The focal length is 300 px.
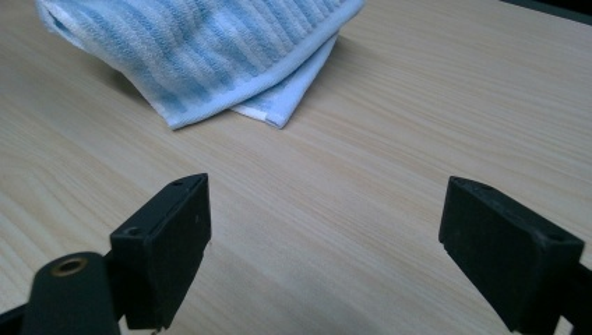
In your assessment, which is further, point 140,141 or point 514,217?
point 140,141

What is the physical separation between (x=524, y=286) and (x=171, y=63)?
19.0cm

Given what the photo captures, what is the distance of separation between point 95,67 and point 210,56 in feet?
0.339

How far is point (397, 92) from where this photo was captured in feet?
0.793

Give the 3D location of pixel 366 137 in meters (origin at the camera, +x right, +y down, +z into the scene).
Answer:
(0.047, -0.020, 0.202)

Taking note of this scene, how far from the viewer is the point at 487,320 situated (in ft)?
0.428

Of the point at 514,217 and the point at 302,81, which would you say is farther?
the point at 302,81

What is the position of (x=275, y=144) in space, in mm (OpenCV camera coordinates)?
(-12, -14, 190)

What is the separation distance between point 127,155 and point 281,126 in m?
0.092

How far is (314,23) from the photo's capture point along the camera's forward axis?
211 mm

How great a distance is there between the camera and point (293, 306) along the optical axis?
0.419ft

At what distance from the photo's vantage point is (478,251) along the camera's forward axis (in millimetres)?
74

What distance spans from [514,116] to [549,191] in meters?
0.076

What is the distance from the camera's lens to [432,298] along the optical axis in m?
0.135

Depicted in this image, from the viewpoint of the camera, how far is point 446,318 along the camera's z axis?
129mm

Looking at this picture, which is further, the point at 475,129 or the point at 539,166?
the point at 475,129

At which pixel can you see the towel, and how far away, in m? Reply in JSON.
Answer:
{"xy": [211, 48], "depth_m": 0.189}

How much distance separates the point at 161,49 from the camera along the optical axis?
17.4 cm
